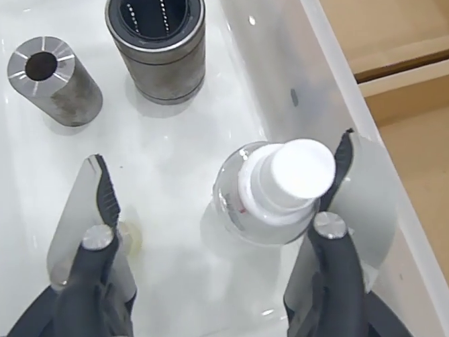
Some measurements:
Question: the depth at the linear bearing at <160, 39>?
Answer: 16.3 centimeters

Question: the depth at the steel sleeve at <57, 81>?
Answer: 17.5 centimeters

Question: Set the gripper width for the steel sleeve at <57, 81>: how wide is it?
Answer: 3.7 centimeters

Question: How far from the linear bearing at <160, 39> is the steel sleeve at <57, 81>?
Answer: 6.3 centimeters

